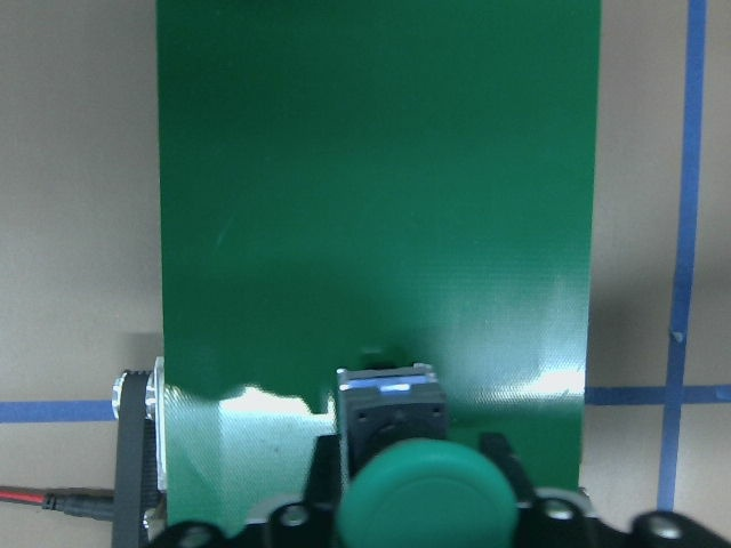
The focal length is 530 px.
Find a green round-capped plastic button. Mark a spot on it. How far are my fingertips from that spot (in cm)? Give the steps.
Where the fingertips would meet: pixel (409, 465), depth ≈ 16.0 cm
Green round-capped plastic button: pixel (430, 493), depth ≈ 11.4 cm
Forward = object depth - fingertip depth = 11.4 - 16.0 = -4.6 cm
Right of the fingertips ≈ 0.1 cm
Down from the fingertips ≈ -1.1 cm
Straight-line distance = √(forward² + right² + down²) = √((-4.6)² + 0.1² + (-1.1)²) = 4.7 cm
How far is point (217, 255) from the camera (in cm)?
17.7
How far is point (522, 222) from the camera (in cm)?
18.6
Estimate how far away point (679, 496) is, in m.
0.286
